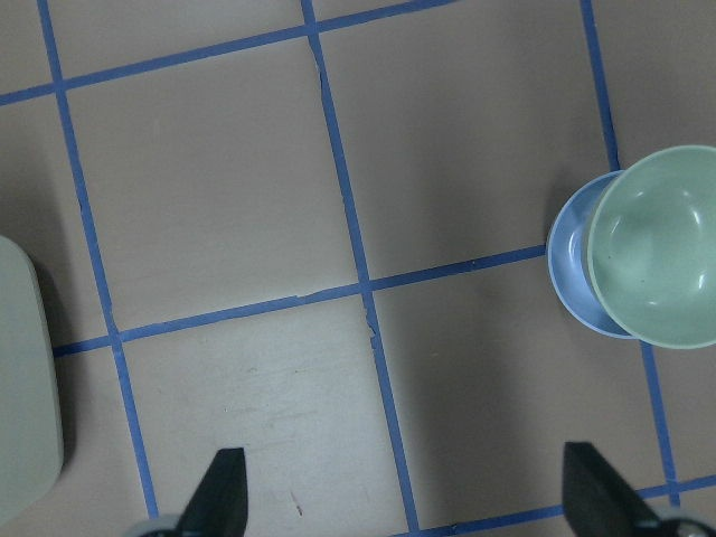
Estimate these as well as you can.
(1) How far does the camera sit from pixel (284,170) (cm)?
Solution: Close to 47.3 cm.
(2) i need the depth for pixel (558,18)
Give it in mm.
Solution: It's roughly 455 mm from the lens.
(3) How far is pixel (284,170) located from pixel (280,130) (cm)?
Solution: Roughly 3.6 cm in a straight line.
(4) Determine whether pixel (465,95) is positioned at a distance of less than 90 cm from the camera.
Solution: yes
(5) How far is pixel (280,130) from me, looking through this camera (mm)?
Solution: About 471 mm.
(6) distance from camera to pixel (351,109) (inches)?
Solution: 18.4 in, roughly.
